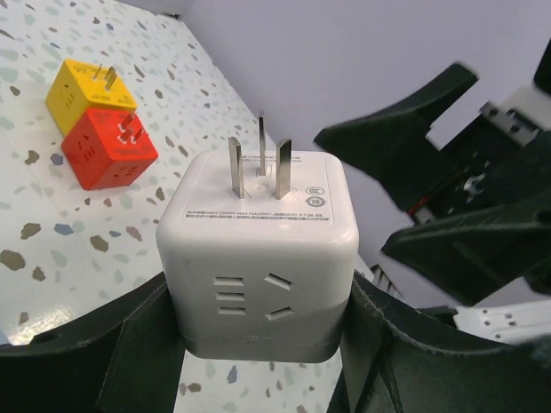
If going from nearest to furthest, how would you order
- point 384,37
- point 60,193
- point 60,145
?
point 60,193, point 60,145, point 384,37

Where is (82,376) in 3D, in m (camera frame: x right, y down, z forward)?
(-0.036, 0.031, 0.064)

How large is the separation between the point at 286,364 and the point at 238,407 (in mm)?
93

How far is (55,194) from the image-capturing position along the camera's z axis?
1.073ft

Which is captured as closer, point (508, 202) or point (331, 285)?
point (331, 285)

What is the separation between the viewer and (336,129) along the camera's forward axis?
0.745ft

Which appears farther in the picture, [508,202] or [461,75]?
[461,75]

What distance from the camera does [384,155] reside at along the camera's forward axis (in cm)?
25.4

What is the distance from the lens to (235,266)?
0.095 m

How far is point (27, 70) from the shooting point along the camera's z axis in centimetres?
38.5

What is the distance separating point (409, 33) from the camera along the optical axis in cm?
63.7

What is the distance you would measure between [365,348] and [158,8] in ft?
2.725

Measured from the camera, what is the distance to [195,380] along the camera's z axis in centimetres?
32.1

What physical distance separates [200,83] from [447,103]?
53.3cm

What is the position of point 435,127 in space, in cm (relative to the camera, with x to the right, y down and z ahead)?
(30.7, -15.2, 65.8)

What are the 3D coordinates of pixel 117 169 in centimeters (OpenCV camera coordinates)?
(-15.7, -3.7, 34.6)

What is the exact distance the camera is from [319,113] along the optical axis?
743mm

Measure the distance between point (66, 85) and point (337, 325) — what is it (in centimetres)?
37.4

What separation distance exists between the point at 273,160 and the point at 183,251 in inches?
1.88

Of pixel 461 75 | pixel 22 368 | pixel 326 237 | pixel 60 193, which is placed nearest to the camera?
pixel 22 368

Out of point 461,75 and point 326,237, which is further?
point 461,75

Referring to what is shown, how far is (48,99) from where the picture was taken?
37.2 centimetres

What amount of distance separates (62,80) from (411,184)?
1.155ft
